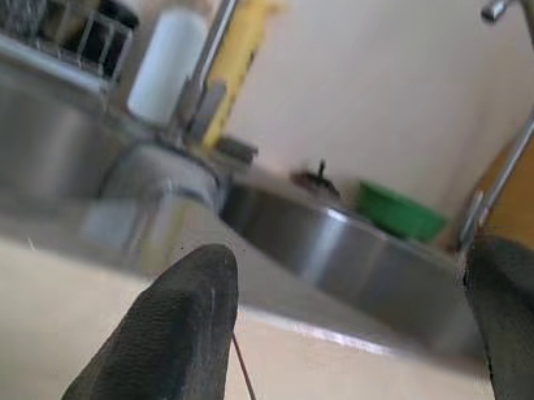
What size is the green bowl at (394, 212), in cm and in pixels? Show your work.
Real size ≈ 11.8 cm
Opposite edges: (359, 195), (436, 234)
Size in the image = sqrt((436 - 359)^2 + (234 - 195)^2) = 86 px
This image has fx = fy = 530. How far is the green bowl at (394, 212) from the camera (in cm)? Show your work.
Distance = focal length * real size / size in the image = 530 * 11.8 / 86 = 72.7 cm
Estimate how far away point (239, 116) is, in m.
0.692
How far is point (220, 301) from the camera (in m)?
0.085
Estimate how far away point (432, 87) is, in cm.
78.3
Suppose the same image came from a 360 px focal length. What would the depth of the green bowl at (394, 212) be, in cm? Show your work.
Distance = focal length * real size / size in the image = 360 * 11.8 / 86 = 49.4 cm
